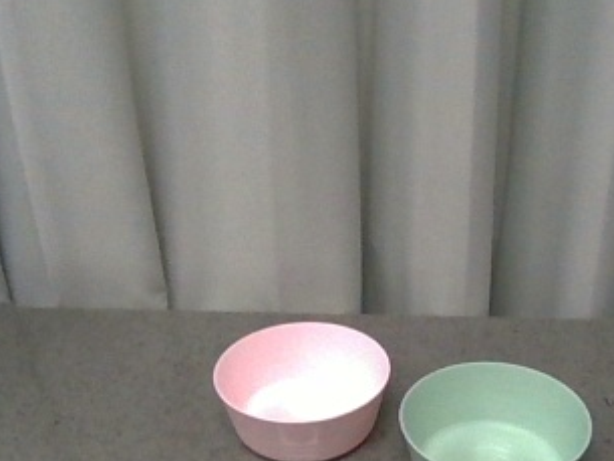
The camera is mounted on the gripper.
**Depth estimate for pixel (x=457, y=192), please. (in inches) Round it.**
Close to 26 inches.

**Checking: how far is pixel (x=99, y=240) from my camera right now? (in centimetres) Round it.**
About 70 centimetres.

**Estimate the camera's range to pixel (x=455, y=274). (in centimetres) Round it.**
About 68 centimetres from the camera.

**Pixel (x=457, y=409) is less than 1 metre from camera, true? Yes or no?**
Yes.

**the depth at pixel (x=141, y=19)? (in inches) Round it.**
I'd estimate 25 inches.

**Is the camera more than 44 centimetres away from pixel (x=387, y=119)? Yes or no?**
Yes.

